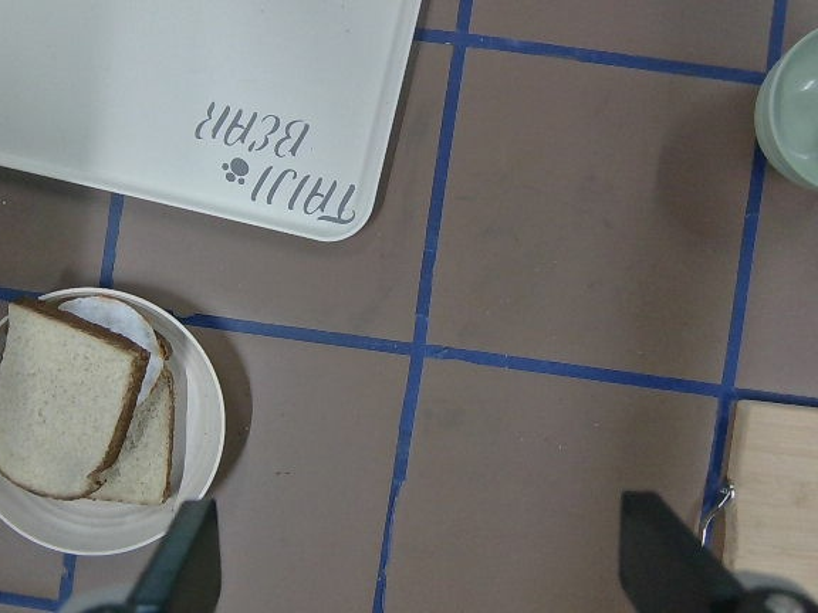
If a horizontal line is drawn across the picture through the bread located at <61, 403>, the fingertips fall below it.
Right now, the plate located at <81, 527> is 17.3 in from the gripper tips.
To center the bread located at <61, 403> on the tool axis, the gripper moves 9.1 in left and 2.5 in down.
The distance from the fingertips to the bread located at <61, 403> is 15.3 in.
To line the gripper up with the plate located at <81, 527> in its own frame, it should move 9.2 in left and 6.7 in down.
